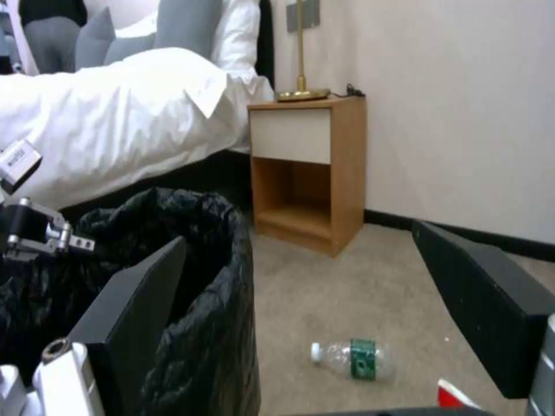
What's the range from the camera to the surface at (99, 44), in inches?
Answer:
approximately 65.9 inches
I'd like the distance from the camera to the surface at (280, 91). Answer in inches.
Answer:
approximately 57.0 inches
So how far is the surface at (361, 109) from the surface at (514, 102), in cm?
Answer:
approximately 49.4 centimetres
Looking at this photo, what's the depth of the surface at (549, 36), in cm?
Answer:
approximately 84.2 centimetres
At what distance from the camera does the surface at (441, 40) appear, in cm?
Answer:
approximately 100.3 centimetres
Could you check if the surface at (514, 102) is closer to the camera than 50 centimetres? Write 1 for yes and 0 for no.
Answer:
0
